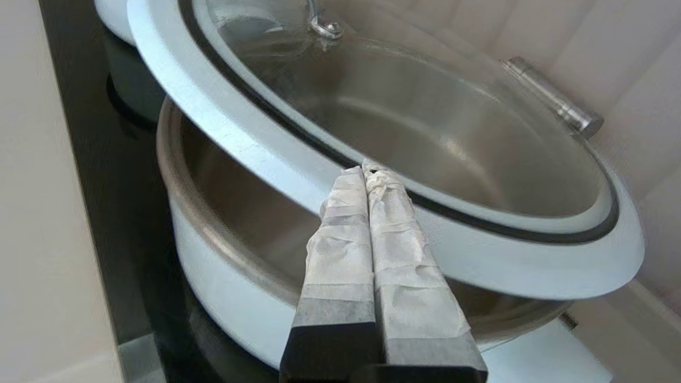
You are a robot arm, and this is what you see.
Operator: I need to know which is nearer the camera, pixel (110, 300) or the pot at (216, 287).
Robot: The pot at (216, 287)
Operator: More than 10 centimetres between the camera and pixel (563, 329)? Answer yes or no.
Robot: Yes
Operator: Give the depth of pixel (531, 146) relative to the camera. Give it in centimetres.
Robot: Approximately 34.9 centimetres
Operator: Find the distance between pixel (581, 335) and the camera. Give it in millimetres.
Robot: Approximately 339 millimetres
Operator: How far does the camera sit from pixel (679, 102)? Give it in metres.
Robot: Approximately 0.323 metres
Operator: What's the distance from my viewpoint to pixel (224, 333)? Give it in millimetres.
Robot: Approximately 259 millimetres
